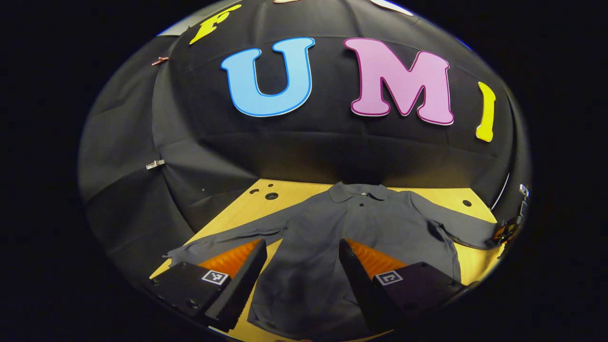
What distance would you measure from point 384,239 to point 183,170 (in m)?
0.87

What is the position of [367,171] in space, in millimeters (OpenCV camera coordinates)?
(231, -14, 524)

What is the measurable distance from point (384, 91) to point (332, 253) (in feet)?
1.61

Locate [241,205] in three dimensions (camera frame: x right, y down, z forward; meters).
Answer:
(-0.243, 0.137, 0.538)

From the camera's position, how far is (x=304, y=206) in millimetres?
501

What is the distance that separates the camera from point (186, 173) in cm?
59.5

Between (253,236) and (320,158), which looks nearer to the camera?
(253,236)

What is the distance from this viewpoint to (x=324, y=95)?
0.38 m

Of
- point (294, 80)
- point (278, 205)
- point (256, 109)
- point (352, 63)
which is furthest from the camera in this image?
point (278, 205)

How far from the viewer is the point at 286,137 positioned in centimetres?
50.8

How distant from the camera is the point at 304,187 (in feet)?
2.07

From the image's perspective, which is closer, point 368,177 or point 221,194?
point 368,177

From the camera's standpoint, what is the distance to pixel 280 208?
0.51 meters

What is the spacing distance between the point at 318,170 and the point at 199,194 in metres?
0.62

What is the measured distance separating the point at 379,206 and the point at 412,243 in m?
0.19

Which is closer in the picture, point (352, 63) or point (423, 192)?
point (352, 63)

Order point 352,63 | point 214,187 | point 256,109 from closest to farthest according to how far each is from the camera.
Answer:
point 352,63 → point 256,109 → point 214,187

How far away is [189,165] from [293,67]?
666mm

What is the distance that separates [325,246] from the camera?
1.070ft

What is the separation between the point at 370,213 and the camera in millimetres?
422

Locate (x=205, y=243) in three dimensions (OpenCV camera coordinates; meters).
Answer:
(-0.287, 0.230, 0.333)

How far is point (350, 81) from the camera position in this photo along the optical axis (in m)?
0.33

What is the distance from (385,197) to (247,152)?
580 mm
